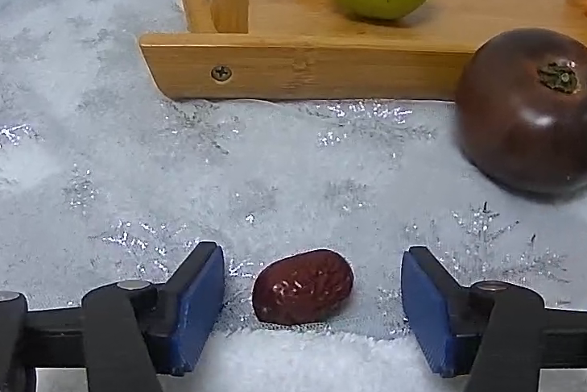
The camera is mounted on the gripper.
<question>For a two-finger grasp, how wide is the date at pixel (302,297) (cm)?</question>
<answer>1.9 centimetres</answer>
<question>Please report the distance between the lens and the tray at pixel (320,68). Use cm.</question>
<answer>23.9 centimetres</answer>
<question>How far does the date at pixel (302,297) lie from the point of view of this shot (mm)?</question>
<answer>150 millimetres</answer>
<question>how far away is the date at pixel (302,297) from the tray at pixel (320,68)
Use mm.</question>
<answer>111 millimetres</answer>
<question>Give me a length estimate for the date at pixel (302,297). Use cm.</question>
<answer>2.8 centimetres</answer>
